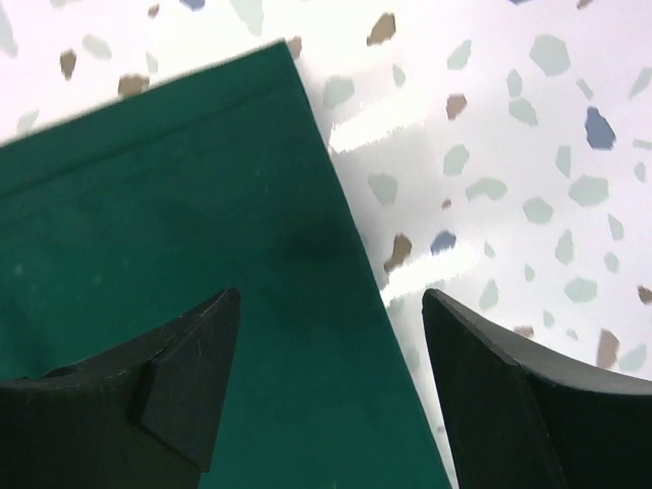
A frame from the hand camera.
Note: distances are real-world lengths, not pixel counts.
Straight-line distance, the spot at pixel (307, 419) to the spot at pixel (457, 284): 102 mm.
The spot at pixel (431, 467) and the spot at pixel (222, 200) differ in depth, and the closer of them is the spot at pixel (222, 200).
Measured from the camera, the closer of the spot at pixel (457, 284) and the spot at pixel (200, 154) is the spot at pixel (200, 154).
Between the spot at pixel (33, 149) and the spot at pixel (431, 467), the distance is 245 mm.
